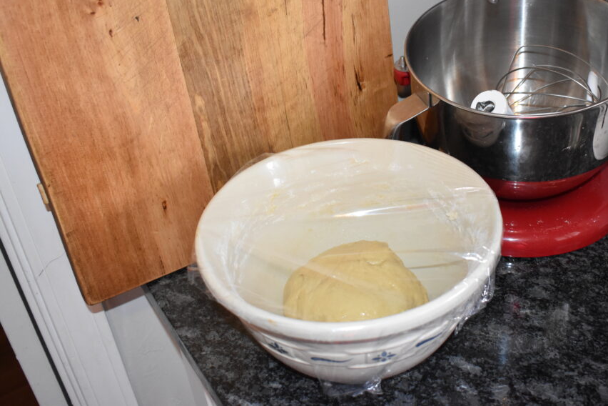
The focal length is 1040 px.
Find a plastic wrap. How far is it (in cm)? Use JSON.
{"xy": [338, 216], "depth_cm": 103.5}
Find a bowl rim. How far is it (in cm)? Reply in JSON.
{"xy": [364, 324], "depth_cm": 83.4}
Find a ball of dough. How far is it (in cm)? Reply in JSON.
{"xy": [353, 285], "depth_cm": 94.0}
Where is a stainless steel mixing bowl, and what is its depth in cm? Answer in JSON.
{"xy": [489, 53], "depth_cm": 116.8}
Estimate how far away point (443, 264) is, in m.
0.981
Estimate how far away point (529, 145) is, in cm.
97.2
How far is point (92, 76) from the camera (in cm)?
92.7
